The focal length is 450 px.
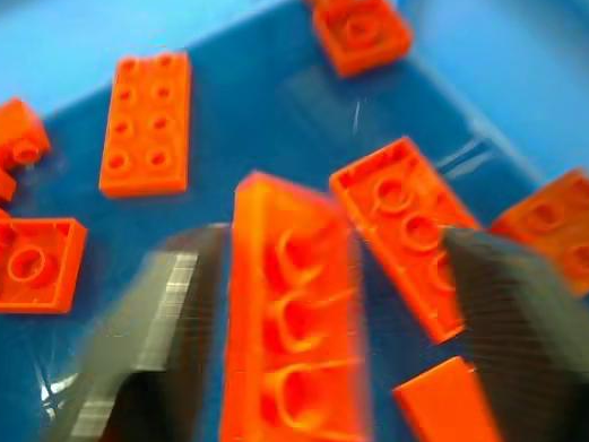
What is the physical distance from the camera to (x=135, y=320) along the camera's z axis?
0.210 feet

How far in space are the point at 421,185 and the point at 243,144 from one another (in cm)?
7.0

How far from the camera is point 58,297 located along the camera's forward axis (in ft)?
0.461

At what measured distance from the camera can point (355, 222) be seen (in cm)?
14.7

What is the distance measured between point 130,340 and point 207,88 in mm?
145

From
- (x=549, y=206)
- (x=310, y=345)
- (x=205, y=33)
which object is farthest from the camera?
(x=205, y=33)

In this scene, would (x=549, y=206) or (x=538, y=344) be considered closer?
(x=538, y=344)

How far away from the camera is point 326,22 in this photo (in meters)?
0.186

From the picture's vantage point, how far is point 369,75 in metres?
0.185

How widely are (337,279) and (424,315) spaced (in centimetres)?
3.4

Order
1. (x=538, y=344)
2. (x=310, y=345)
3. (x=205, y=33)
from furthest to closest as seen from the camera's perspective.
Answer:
(x=205, y=33) > (x=310, y=345) > (x=538, y=344)

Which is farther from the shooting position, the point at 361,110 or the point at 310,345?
the point at 361,110

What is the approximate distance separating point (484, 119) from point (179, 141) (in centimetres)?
11.6

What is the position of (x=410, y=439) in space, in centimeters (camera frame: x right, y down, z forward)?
(3.1, 5.9, 12.2)

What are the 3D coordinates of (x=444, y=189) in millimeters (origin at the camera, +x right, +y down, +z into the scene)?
(48, -10, 146)

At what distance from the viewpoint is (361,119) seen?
0.582 ft

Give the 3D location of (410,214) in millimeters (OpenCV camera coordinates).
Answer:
(36, -2, 142)

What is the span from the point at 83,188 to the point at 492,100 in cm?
16.2

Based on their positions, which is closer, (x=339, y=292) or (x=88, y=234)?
(x=339, y=292)

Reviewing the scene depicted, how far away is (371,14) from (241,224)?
0.126 meters

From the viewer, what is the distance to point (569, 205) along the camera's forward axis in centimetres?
13.9

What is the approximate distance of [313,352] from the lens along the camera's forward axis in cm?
9.9

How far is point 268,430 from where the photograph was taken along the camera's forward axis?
0.086 meters
